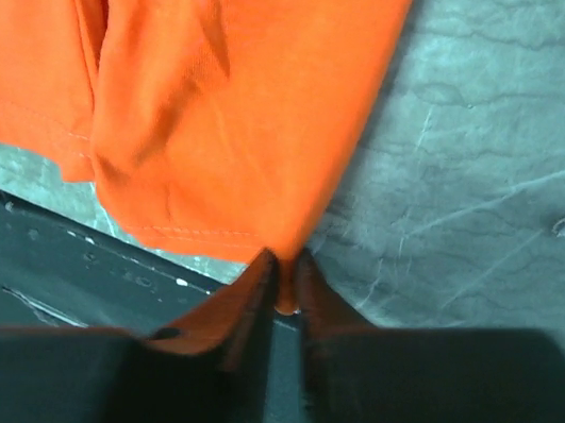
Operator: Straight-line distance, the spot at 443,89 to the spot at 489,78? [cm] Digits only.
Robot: 1.1
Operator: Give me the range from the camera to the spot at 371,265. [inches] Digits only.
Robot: 5.5
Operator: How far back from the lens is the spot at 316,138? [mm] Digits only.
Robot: 118
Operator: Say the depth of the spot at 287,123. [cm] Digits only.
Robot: 12.0
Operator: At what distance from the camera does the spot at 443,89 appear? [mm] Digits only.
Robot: 103
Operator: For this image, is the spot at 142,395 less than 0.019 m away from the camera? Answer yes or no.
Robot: no
